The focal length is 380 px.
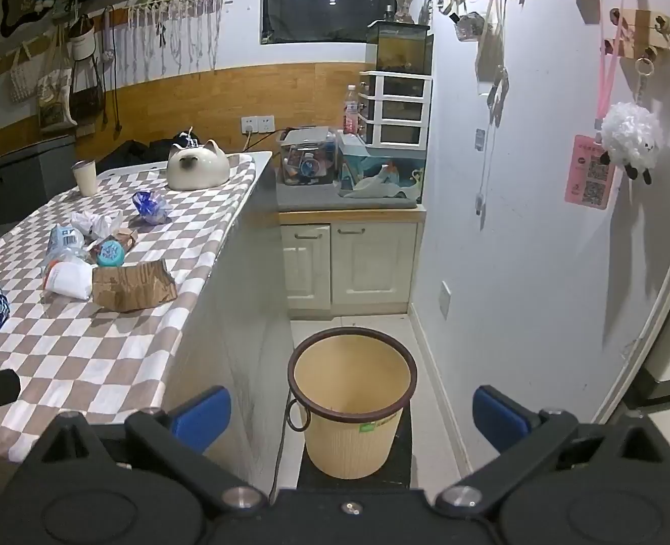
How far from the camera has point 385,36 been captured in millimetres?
1160

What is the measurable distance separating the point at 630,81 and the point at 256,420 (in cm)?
93.8

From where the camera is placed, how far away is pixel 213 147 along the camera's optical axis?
0.903 meters

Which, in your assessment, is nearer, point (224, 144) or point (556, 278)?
point (556, 278)

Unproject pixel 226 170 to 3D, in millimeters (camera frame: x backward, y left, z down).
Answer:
(-940, 287, -269)

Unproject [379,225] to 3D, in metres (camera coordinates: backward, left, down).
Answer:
(-1.474, -0.175, -0.184)

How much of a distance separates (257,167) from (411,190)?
25.93 inches

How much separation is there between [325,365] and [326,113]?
1409mm

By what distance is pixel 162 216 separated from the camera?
0.710 meters

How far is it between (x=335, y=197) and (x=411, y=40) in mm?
689

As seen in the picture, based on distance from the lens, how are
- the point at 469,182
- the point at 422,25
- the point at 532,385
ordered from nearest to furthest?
the point at 532,385
the point at 469,182
the point at 422,25

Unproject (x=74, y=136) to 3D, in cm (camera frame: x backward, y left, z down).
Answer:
(-167.1, 149.1, -79.6)

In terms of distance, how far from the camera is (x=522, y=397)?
0.699 m

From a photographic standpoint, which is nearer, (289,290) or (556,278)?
(556,278)

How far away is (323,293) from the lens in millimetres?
1613

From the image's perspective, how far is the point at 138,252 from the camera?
608mm

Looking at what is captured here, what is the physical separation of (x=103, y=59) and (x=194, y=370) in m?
2.005

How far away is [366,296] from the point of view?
1.645 metres

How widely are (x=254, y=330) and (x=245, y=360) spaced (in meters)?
0.116

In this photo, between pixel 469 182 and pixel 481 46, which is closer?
pixel 481 46

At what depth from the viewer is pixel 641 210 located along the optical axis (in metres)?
0.370

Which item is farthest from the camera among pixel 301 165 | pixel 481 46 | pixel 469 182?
pixel 301 165

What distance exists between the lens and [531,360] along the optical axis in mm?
674
